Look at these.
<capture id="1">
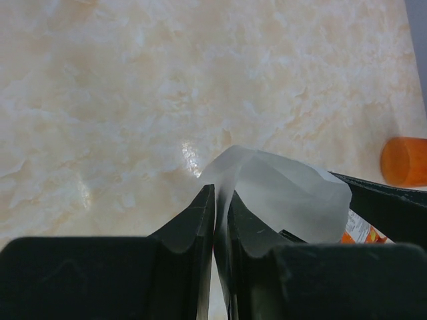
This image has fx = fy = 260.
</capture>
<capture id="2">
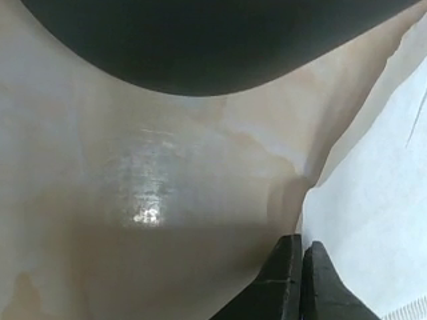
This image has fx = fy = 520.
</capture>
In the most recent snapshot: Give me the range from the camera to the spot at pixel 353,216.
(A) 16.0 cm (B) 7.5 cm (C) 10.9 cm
A
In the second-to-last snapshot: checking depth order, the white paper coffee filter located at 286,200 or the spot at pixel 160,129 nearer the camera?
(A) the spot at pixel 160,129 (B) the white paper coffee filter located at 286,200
B
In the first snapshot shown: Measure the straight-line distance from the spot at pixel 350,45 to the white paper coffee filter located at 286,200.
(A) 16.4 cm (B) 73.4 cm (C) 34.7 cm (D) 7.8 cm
C
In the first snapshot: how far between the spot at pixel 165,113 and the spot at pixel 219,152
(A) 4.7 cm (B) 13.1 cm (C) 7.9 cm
C
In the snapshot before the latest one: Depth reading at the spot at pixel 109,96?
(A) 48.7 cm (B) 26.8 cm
B
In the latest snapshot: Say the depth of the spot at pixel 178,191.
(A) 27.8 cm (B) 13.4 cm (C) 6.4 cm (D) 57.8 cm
B
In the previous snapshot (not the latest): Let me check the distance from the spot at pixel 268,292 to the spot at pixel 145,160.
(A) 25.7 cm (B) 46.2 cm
A
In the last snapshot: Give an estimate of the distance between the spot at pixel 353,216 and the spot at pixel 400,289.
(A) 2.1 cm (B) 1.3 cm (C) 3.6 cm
C
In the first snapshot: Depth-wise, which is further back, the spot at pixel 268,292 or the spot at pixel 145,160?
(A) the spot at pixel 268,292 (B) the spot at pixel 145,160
B
